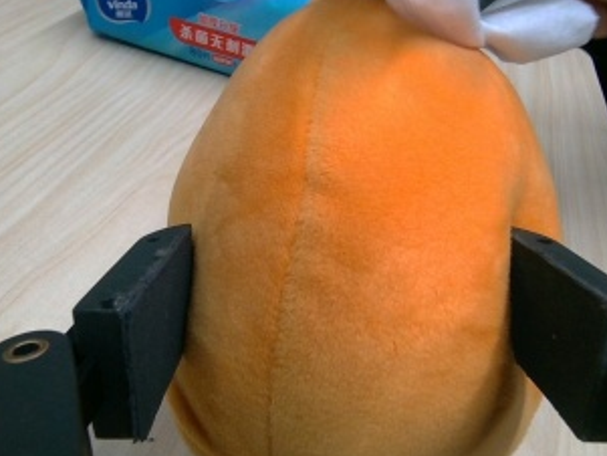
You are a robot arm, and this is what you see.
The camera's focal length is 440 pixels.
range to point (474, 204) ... 7.9 cm
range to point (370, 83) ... 7.9 cm
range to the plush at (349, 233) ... 7.2 cm
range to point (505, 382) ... 8.3 cm
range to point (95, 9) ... 26.5 cm
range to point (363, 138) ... 7.5 cm
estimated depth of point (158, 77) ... 26.5 cm
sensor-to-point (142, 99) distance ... 24.9 cm
